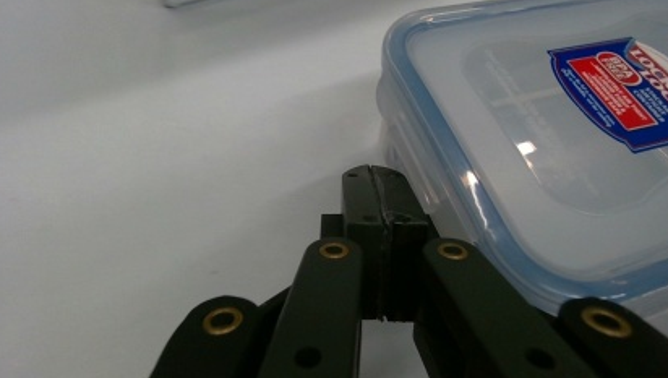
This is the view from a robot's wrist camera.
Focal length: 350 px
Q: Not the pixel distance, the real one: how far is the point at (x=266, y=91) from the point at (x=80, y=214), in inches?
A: 3.4 in
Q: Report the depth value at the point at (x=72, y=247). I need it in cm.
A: 12.0 cm
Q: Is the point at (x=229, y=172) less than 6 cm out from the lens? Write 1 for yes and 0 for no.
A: 0
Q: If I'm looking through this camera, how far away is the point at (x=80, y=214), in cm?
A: 12.6 cm
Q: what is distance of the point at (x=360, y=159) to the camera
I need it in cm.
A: 14.4 cm
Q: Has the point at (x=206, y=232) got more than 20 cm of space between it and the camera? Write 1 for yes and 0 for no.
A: 0
